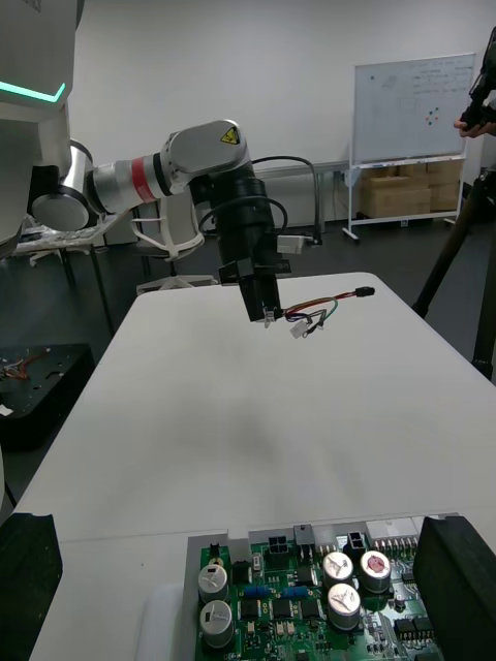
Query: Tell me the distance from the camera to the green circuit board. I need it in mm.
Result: 224 mm
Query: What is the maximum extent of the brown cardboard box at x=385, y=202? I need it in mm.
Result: 737 mm
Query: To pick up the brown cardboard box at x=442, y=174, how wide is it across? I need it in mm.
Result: 235 mm
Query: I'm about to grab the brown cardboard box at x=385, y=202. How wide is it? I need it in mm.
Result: 285 mm
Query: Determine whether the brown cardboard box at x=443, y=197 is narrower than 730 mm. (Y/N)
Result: Y
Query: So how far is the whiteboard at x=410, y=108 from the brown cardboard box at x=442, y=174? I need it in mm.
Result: 779 mm
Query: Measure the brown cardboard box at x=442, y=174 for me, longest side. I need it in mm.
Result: 351 mm
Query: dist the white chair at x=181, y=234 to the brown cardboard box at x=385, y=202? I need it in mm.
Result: 2528 mm
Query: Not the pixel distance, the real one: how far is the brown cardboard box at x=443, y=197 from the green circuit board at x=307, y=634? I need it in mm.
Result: 5012 mm
